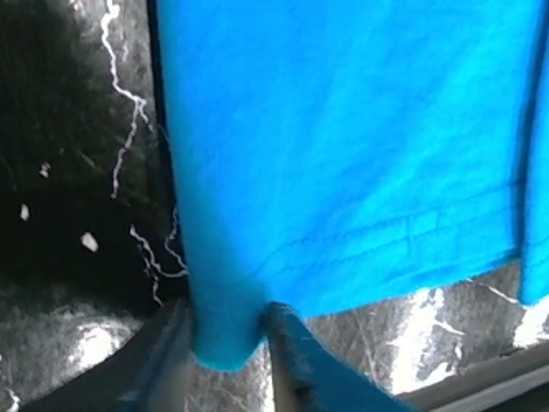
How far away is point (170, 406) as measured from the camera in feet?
0.347

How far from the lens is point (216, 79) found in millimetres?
126

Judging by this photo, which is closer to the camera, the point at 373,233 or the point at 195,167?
the point at 195,167

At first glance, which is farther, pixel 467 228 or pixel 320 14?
pixel 467 228

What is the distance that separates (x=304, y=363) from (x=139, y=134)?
5.5 cm

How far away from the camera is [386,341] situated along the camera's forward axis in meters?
0.194

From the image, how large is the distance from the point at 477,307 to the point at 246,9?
13.2 centimetres

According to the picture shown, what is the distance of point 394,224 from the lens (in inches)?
6.52

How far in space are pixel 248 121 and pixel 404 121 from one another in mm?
41

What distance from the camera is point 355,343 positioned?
0.613ft

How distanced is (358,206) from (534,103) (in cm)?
5.7

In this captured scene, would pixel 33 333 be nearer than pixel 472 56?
Yes

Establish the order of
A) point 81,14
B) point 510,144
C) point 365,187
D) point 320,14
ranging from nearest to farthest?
1. point 81,14
2. point 320,14
3. point 365,187
4. point 510,144

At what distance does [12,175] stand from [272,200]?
0.182 ft

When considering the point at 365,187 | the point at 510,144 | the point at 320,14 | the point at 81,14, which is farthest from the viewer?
the point at 510,144

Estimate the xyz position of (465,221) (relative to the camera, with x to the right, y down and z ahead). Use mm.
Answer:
(52, 4, 179)

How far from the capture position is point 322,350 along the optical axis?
0.365 feet

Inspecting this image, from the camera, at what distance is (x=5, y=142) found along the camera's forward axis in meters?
0.113

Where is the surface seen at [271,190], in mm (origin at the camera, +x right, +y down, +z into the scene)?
(-1, -3, 142)

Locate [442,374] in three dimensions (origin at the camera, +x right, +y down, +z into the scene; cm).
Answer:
(5.6, 5.7, 21.8)

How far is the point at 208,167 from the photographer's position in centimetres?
13.3

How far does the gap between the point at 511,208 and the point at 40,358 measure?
0.432ft

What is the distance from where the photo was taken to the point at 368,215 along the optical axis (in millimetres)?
159
